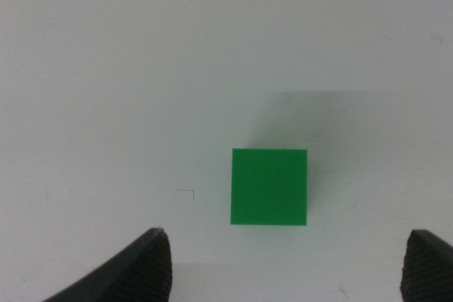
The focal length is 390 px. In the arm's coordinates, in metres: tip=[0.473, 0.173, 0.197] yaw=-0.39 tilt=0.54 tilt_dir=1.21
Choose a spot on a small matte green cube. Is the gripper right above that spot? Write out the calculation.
Small matte green cube: at (269, 198)
Going straight down, the gripper lands at: (277, 242)
Error right in the picture ≈ -0.005 m
Error up in the picture ≈ 0.028 m
Picture right, in the arm's axes = (cos(yaw), sin(yaw)) = (cos(-0.39), sin(-0.39)) = (0.925, -0.380)
Picture up, in the arm's axes = (-sin(yaw), cos(yaw)) = (0.380, 0.925)
Move = error right * picture right + error up * picture up = -0.005 * (0.925, -0.380) + 0.028 * (0.380, 0.925) = (0.006, 0.028) m
Goal = tip + move = (0.473, 0.173) + (0.006, 0.028) = (0.479, 0.201) m
Length of the move = sqrt(0.006^2 + 0.028^2) = 0.029 m
Lined up (within 0.02 m)? 0.029 >= 0.02, so no
